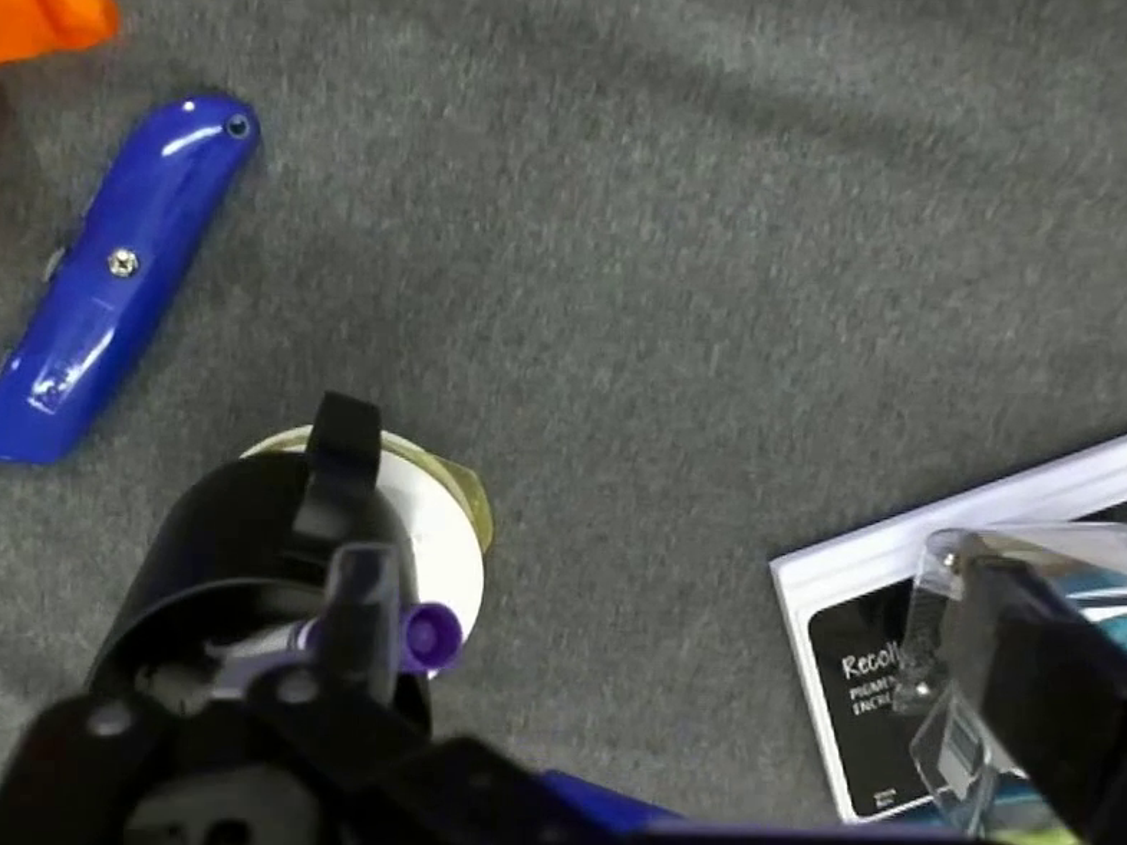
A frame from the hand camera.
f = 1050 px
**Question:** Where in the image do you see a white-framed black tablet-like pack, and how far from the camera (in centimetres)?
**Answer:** [1038, 510], 40 cm

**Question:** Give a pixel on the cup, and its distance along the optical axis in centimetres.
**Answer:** [188, 530], 27 cm

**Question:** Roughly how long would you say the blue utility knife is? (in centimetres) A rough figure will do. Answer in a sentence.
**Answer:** End to end, the blue utility knife spans about 13 cm.

